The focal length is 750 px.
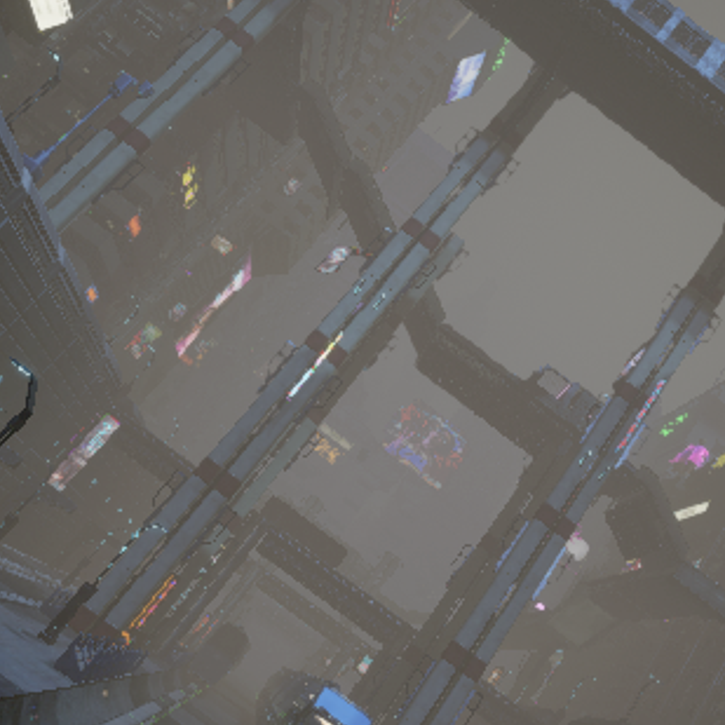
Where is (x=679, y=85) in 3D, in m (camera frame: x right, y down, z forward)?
(17.63, -14.74, 43.59)

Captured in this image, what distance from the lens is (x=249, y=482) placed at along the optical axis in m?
48.2

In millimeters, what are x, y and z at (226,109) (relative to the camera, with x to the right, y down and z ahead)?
(-10890, -19937, 67382)

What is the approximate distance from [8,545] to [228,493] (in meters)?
26.1

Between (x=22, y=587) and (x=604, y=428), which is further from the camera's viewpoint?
(x=604, y=428)

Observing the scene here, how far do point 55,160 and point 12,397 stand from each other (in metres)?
21.3

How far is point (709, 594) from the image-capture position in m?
51.0

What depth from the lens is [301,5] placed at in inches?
2182

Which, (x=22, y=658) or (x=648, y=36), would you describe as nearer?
(x=22, y=658)

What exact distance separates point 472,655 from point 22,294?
2754cm

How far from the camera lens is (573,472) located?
40182mm

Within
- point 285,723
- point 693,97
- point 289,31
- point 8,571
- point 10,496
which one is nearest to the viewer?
point 285,723

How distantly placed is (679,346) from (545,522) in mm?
14038

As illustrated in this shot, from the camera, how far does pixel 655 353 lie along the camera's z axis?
143 ft

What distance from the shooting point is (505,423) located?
5572 centimetres

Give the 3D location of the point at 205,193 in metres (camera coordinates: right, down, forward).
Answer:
(-13.67, -14.10, 71.48)

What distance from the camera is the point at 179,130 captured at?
216 ft

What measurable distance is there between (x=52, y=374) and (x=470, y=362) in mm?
27875

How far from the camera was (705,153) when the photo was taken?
45136 mm

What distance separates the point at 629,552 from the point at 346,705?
3221 centimetres

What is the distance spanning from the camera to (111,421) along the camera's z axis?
5591 centimetres

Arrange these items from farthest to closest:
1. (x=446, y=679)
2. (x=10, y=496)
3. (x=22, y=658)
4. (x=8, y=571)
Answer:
(x=10, y=496) → (x=8, y=571) → (x=446, y=679) → (x=22, y=658)

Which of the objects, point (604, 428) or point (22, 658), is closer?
point (22, 658)
